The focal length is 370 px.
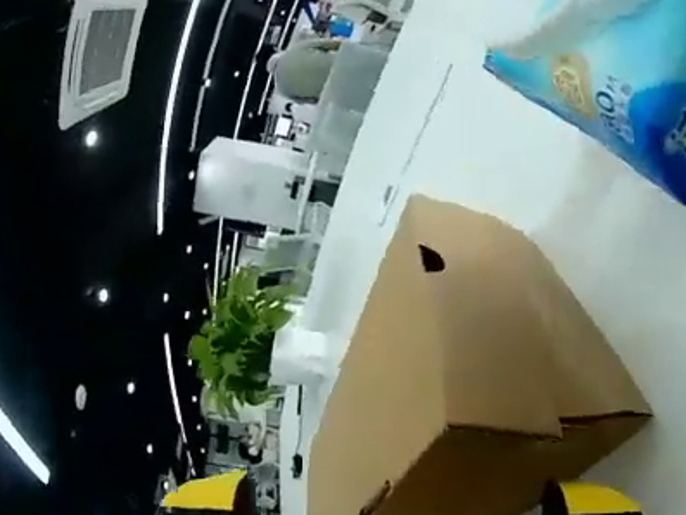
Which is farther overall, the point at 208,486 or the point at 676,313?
the point at 676,313

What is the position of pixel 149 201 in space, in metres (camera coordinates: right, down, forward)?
(-2.470, -0.802, 4.175)

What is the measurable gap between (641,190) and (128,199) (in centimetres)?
453.9

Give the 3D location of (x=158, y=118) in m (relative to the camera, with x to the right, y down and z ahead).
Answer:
(-2.239, -1.755, 3.791)

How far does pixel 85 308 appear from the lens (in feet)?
10.70

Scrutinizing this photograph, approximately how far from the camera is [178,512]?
7.2 cm

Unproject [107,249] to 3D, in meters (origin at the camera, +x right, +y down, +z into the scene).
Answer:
(-2.673, -0.206, 3.535)

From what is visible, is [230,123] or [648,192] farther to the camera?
[230,123]

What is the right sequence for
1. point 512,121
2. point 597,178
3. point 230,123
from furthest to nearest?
1. point 230,123
2. point 512,121
3. point 597,178

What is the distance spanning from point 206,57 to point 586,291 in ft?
17.50

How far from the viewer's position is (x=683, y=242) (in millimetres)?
120

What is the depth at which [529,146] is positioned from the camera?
10.94 inches

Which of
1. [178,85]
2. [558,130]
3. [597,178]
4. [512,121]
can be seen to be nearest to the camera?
[597,178]

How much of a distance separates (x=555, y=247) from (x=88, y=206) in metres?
3.99

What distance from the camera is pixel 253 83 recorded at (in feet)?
17.51

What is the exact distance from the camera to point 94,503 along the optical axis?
3031 mm

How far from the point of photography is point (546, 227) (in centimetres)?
23.0

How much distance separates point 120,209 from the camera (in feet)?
11.88

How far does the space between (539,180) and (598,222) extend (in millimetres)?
79

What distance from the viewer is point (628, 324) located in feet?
0.46

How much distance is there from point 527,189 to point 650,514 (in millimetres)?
245

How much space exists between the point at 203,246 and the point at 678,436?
5.77 meters

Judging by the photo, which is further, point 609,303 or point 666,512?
point 609,303
